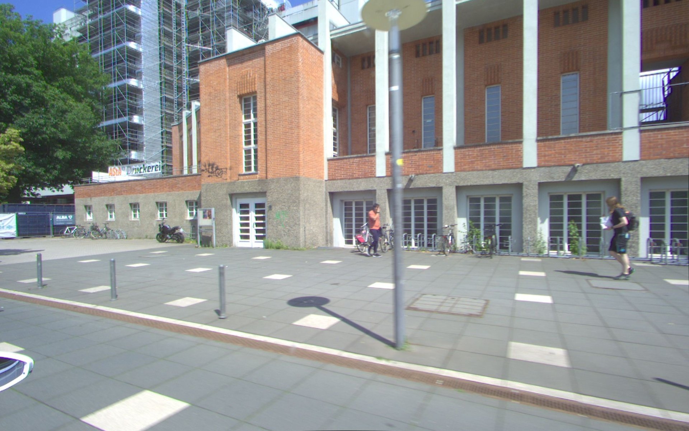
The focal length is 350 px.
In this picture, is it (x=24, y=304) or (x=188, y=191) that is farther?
(x=188, y=191)

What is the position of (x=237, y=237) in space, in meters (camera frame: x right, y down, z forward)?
(-5.32, 0.73, 17.35)

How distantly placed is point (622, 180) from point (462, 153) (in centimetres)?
530

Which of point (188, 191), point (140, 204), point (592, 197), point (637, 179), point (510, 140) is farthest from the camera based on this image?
point (140, 204)

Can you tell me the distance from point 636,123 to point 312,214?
481 inches

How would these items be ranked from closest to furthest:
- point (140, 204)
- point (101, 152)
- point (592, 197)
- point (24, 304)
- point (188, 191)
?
point (24, 304), point (592, 197), point (188, 191), point (140, 204), point (101, 152)

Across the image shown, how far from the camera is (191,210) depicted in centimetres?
2328

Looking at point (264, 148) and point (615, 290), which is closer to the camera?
point (615, 290)

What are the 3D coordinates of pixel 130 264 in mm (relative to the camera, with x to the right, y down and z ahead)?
(-7192, 1380, 11812)

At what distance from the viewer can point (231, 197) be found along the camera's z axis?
17.3 meters

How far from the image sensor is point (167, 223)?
77.7 ft

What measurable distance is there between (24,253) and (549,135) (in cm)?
2359

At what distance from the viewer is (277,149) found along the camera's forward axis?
1575 cm

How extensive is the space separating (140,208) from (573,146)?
26.3 metres

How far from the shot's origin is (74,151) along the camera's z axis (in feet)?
105

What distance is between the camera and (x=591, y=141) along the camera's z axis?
1210cm

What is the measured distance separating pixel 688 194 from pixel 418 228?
29.9ft

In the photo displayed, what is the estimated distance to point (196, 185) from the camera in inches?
879

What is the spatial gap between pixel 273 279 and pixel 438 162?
8.80 meters

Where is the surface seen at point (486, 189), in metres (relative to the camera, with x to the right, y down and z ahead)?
(5.70, -1.26, 14.16)

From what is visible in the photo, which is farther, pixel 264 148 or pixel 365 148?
pixel 365 148

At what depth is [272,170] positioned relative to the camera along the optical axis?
15.9 meters

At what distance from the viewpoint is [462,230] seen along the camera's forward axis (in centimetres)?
1458
